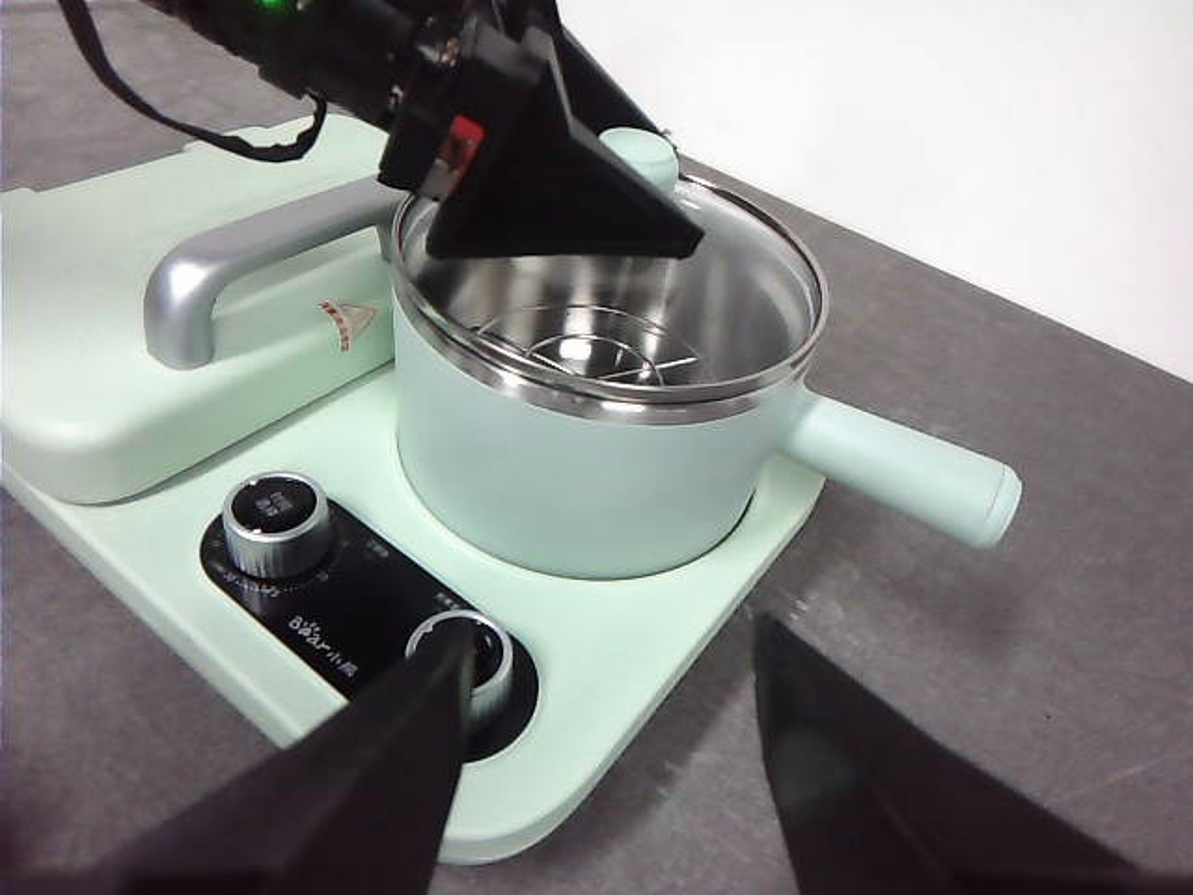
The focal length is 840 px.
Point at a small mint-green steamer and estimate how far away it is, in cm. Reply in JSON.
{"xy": [599, 405], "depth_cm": 25.3}
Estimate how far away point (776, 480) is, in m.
0.36
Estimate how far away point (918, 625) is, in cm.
39.1
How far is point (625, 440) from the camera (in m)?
0.26
